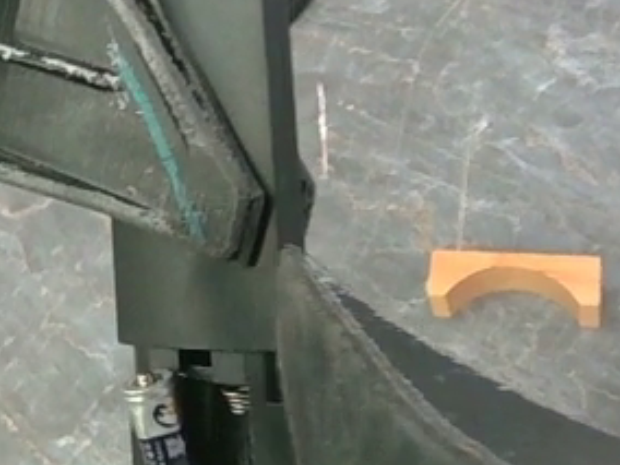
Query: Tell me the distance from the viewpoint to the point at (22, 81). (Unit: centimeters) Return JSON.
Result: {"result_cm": 17.8}
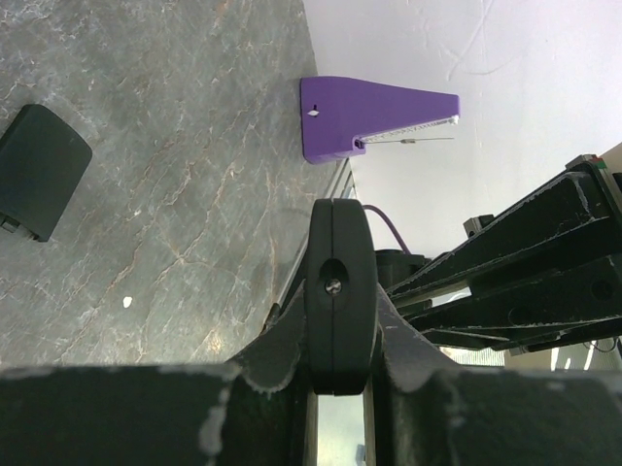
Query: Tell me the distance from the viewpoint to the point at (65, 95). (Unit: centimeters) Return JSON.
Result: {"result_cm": 22.8}
